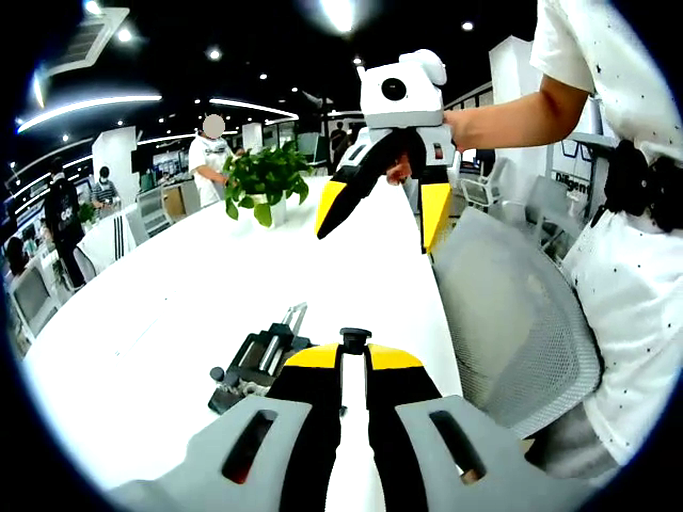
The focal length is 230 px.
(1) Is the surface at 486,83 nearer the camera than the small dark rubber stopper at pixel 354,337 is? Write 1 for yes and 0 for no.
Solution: 0
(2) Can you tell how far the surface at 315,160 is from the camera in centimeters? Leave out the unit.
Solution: 192.9
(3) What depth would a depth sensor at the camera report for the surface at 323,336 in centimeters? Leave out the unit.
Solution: 33.8
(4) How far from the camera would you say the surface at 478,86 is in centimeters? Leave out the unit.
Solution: 334.0
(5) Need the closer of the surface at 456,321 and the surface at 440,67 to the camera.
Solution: surface at 440,67
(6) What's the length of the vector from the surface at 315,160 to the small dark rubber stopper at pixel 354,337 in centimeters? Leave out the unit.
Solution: 202.1
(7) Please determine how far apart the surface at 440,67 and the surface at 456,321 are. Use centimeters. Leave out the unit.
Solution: 37.7
